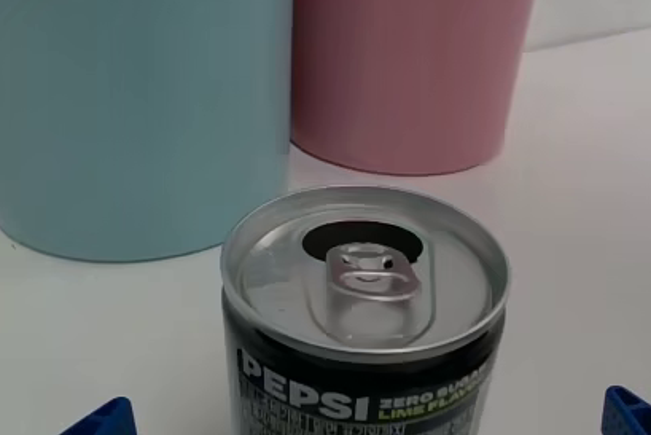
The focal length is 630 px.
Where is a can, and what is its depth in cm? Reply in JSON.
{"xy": [360, 364], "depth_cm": 9.7}
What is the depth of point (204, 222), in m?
0.288
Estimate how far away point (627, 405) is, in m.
0.146
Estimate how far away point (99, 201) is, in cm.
26.5
